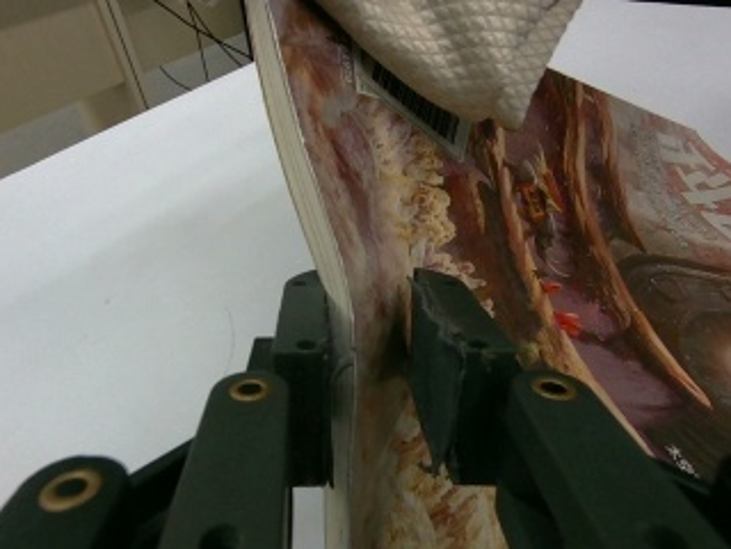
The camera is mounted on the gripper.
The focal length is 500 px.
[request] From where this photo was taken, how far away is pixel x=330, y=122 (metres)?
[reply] 0.098 metres
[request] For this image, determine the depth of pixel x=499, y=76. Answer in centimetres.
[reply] 12.7 centimetres
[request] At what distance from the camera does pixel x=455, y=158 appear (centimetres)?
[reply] 13.9 centimetres
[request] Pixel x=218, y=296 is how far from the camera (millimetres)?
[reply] 231 millimetres
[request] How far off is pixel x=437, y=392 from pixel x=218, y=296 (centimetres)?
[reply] 17.0 centimetres
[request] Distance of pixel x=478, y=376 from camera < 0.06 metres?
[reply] no
